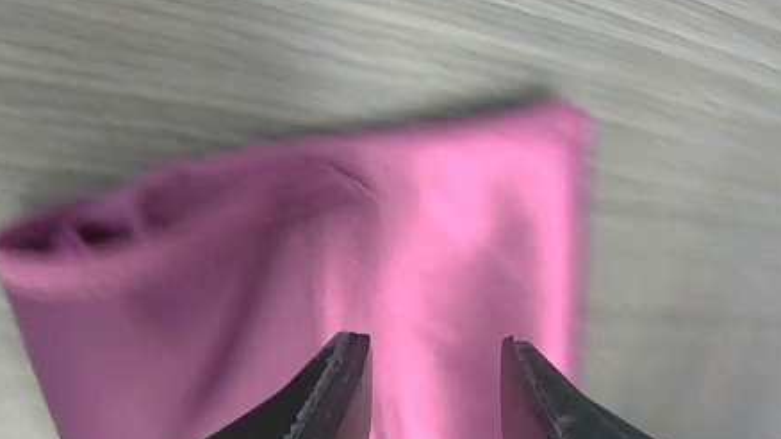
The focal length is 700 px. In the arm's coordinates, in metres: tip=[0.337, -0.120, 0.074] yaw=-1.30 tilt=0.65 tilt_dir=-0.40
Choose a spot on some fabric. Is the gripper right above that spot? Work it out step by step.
Fabric: at (172, 297)
Where the gripper would land: (347, 261)
Error right in the picture: about -0.047 m
Error up in the picture: about -0.001 m
Picture right, in the arm's axes = (cos(yaw), sin(yaw)) = (cos(-1.30), sin(-1.30)) = (0.267, -0.964)
Picture up, in the arm's axes = (-sin(yaw), cos(yaw)) = (0.964, 0.267)
Move = error right * picture right + error up * picture up = -0.047 * (0.267, -0.964) + (-0.001) * (0.964, 0.267) = (-0.014, 0.045) m
New position = tip + move = (0.337, -0.120) + (-0.014, 0.045) = (0.323, -0.075) m
Length of the move = sqrt((-0.014)^2 + 0.045^2) = 0.047 m
Lined up (within 0.02 m)? 0.047 >= 0.02, so no
